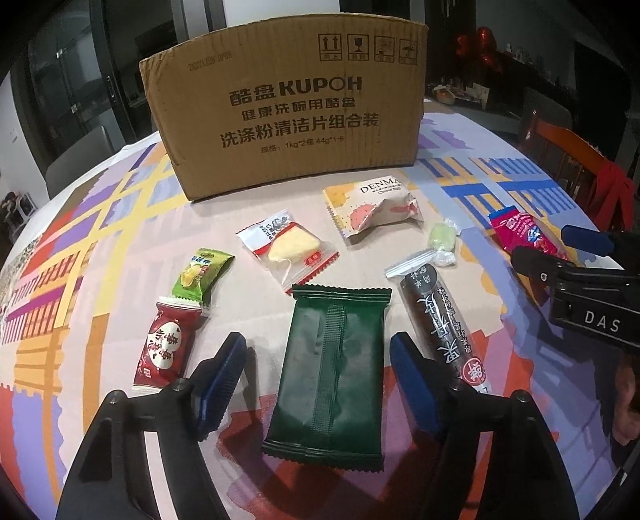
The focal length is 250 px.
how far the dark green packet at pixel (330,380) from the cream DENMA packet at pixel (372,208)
109 mm
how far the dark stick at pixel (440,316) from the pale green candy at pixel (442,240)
64 mm
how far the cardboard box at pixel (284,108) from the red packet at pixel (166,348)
187 mm
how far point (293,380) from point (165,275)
130 mm
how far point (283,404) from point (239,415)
27 mm
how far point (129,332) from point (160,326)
51 mm
